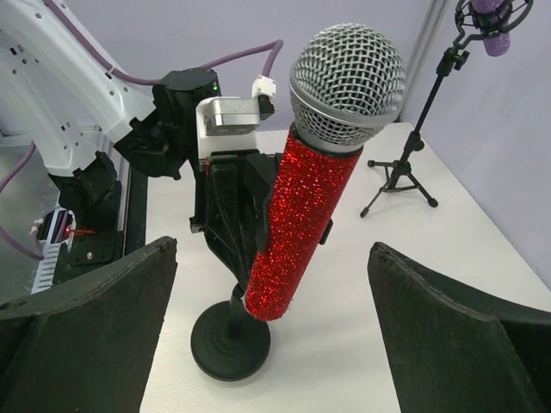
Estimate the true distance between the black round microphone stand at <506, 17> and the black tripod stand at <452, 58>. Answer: 7.9 centimeters
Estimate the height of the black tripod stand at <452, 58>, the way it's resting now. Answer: I'd say 30.8 centimeters.
